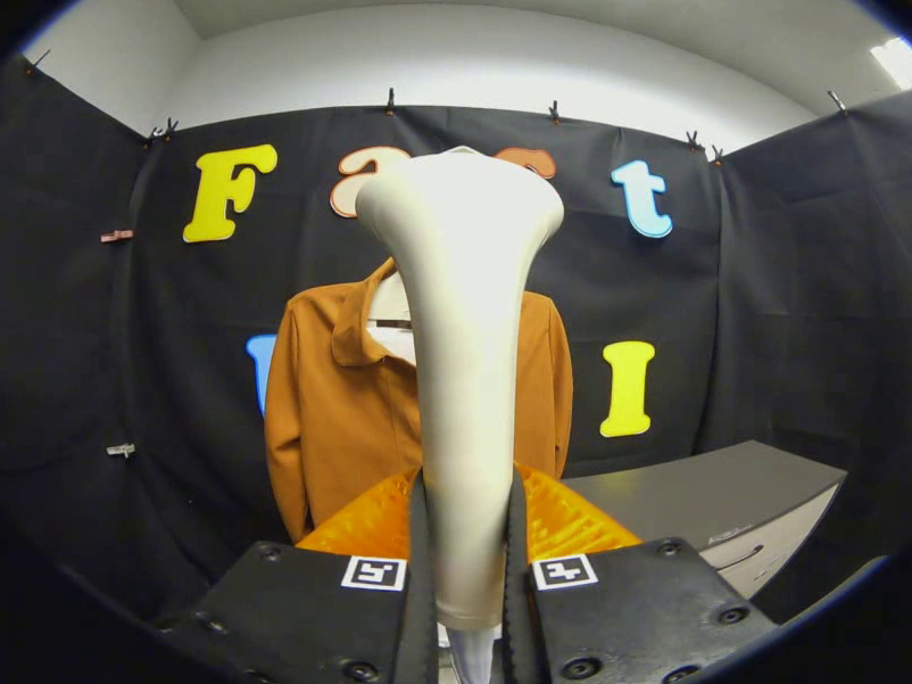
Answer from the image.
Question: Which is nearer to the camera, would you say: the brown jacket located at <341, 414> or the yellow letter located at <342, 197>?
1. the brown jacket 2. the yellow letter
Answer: 1. the brown jacket

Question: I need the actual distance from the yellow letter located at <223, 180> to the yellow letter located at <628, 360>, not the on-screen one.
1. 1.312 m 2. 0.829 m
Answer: 1. 1.312 m

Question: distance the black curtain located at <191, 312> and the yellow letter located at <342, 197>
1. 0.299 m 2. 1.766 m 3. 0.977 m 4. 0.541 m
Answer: 4. 0.541 m

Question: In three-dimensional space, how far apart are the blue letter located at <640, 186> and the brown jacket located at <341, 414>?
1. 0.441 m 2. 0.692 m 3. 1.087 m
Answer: 3. 1.087 m

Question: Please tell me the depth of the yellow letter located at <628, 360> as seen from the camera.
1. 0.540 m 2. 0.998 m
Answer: 2. 0.998 m

